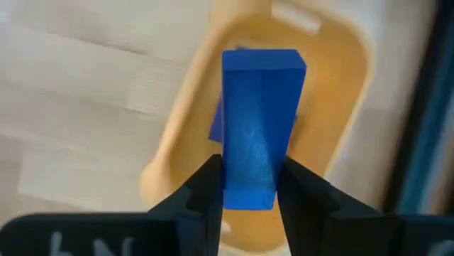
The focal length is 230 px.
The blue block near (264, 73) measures 2 centimetres across.
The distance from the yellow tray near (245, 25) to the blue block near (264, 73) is 15 centimetres.
